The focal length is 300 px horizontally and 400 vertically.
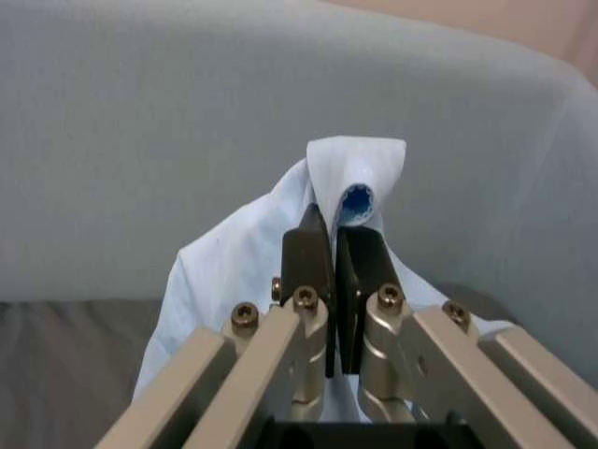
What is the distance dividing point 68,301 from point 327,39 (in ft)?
1.73

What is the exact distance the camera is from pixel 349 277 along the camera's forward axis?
100mm

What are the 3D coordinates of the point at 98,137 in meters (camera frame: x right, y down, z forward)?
(-0.281, -0.094, 0.423)

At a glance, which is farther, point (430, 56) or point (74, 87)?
point (430, 56)

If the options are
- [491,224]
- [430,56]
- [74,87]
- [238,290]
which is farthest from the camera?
[491,224]

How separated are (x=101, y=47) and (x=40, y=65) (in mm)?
75

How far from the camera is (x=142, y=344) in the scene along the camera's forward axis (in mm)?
440

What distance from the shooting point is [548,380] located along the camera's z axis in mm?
63

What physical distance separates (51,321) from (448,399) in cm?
56.3

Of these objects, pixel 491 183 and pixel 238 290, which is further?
pixel 491 183

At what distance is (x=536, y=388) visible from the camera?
6.4 centimetres

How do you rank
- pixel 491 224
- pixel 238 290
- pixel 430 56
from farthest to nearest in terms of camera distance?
pixel 491 224 > pixel 430 56 > pixel 238 290

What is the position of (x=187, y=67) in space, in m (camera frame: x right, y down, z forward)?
(-0.152, -0.164, 0.415)

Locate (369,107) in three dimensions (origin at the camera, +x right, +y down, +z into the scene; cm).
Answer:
(11.8, -14.6, 49.3)

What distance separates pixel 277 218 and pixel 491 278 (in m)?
0.70

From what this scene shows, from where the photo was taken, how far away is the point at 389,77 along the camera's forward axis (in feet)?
1.58

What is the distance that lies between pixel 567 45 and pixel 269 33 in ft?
2.35

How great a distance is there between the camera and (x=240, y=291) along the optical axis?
0.15 metres

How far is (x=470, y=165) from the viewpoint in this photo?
58.3 cm

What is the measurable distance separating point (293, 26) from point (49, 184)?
0.39 meters

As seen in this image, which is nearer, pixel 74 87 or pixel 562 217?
pixel 74 87

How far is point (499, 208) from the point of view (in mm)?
638

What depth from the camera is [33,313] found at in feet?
1.51
